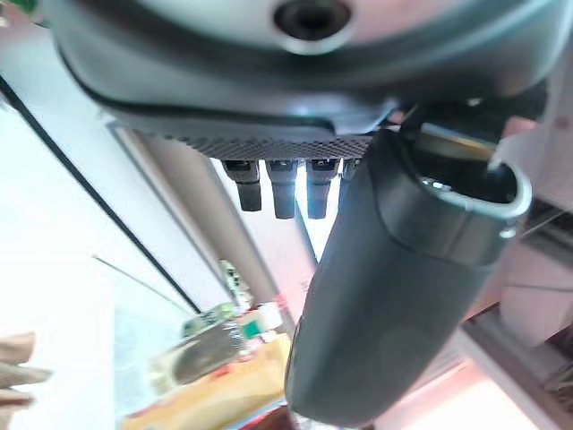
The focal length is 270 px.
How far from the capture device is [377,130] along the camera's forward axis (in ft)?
0.21

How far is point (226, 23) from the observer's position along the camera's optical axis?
40 millimetres

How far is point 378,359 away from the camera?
0.07 meters

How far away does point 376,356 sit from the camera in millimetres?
68

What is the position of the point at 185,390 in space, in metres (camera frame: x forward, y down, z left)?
(0.305, 0.183, 0.128)

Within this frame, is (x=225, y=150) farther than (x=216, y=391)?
No

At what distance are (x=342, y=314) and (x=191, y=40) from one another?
0.06m

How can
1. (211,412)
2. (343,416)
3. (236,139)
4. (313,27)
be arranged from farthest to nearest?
(211,412)
(343,416)
(236,139)
(313,27)

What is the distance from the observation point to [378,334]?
6.5 centimetres

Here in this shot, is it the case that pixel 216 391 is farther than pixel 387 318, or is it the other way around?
pixel 216 391

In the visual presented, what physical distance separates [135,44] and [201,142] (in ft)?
0.10

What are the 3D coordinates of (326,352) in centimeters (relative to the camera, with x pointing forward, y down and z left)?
(7.5, 3.5, -0.7)

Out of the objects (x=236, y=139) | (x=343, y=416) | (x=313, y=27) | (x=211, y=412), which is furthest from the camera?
(x=211, y=412)

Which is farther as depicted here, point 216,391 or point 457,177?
point 216,391

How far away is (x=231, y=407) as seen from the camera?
28.8cm

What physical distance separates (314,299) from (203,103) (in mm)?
57

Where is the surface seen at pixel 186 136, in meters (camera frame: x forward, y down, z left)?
(0.065, -0.021, 0.027)

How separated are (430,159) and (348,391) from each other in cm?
6.6

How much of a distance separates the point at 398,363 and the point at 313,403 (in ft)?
0.14

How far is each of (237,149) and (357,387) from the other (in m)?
0.08

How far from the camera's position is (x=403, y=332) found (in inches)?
2.47

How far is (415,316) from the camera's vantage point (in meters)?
0.06

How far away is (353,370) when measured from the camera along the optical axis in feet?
0.24
